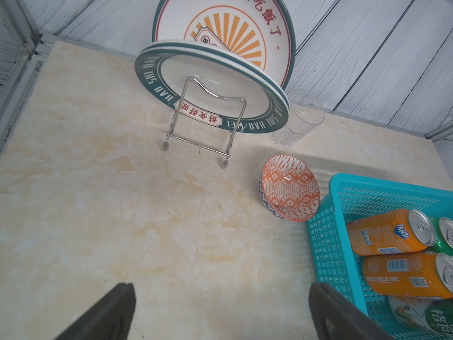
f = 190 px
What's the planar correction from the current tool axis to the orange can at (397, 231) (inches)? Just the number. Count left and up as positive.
[-11.2, -4.5]

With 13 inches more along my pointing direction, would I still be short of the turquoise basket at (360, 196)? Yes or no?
No

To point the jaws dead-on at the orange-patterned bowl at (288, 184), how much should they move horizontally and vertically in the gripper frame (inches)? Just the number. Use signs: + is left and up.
[-5.6, -3.6]

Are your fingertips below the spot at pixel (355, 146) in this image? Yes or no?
Yes

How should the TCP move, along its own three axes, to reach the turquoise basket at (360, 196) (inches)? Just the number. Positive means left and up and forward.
[-10.3, -3.7, 9.1]

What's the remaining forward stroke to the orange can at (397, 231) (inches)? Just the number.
6.6

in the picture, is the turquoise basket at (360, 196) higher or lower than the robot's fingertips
Higher

